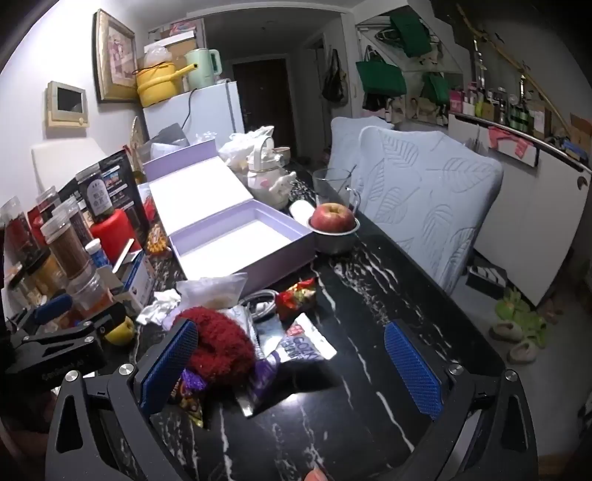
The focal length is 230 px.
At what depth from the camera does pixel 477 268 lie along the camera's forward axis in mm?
1112

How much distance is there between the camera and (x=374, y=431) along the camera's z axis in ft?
0.57

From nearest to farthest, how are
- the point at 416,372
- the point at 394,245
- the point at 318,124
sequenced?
the point at 416,372, the point at 394,245, the point at 318,124

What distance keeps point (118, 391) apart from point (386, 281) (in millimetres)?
371

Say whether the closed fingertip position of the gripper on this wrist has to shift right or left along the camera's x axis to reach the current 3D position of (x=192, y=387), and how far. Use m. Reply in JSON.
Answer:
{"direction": "left", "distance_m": 0.106}

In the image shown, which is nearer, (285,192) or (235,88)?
(285,192)

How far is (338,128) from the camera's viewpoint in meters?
1.00

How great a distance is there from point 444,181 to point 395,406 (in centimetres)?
48.7

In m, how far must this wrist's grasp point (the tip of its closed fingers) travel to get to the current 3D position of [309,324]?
0.13

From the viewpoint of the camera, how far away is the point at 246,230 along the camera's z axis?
1.717 feet

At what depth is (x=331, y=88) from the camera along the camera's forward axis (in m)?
1.87

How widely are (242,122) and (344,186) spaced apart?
883mm

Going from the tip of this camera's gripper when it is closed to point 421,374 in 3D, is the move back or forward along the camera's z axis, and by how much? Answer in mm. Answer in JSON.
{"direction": "back", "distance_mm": 59}

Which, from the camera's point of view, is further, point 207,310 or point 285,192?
point 285,192

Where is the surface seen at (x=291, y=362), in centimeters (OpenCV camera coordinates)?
(0.0, 11.0, 21.1)

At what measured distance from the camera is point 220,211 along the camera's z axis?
0.50m

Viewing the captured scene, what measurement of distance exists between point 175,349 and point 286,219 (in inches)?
15.03

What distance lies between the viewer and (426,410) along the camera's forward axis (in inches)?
2.37

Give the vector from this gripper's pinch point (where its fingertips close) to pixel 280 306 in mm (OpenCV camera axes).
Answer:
(-16, 35, 167)

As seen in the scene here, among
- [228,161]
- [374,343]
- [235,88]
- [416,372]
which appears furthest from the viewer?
[235,88]

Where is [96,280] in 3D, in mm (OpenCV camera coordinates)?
(-324, 46, 274)

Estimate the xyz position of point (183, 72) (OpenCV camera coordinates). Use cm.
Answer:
(-51.1, -85.4, 73.6)

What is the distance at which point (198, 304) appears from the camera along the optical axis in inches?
10.91

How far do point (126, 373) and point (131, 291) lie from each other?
33.3 centimetres

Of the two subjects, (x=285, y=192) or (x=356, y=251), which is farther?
(x=285, y=192)

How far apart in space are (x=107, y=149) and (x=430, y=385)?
1.07 metres

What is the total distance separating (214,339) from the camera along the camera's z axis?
0.21 meters
